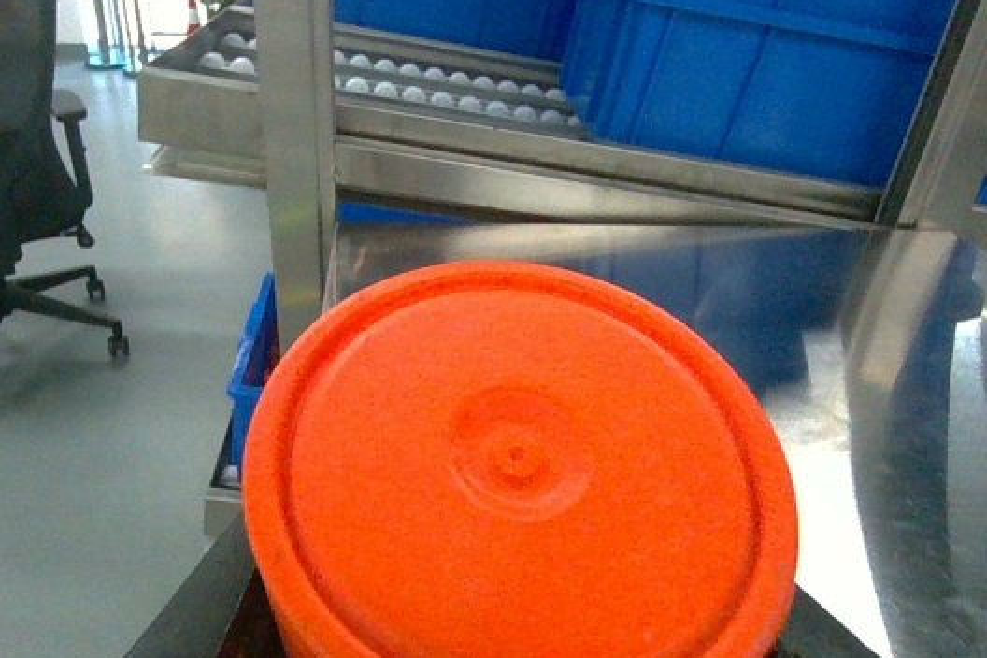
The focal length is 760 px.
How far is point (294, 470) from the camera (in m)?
0.066
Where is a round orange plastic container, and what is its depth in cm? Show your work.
Position in the image: (520, 505)
Endpoints: (247, 516), (795, 516)
Size in the image = 795 - 247 = 548 px
True size ~ 4.8 cm
Depth = focal length * true size / size in the image = 760 * 4.8 / 548 = 6.7 cm
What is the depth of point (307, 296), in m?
0.788
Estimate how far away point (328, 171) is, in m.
0.723
